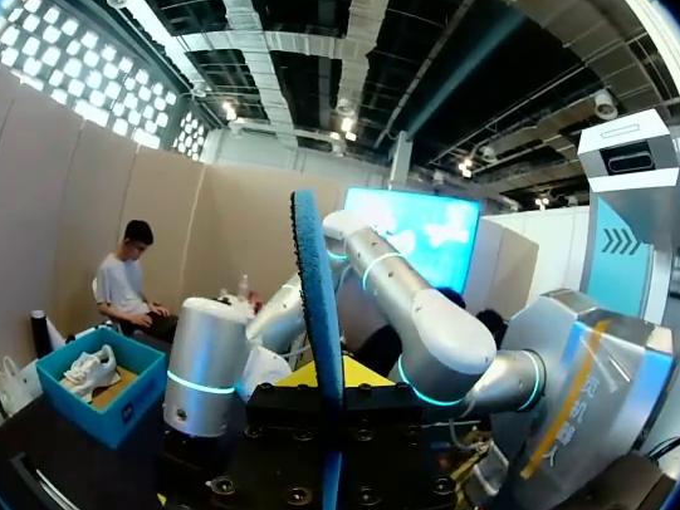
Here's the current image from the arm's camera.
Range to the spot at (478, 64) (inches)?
100.3 inches from the camera.
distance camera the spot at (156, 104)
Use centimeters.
The depth is 417.5 centimeters.
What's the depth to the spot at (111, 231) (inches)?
Depth: 69.4 inches.
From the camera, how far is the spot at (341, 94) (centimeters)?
I'd say 453.6 centimeters.
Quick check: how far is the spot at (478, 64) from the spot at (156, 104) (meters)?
I get 6.235 meters.
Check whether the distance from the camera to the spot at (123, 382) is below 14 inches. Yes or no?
No.
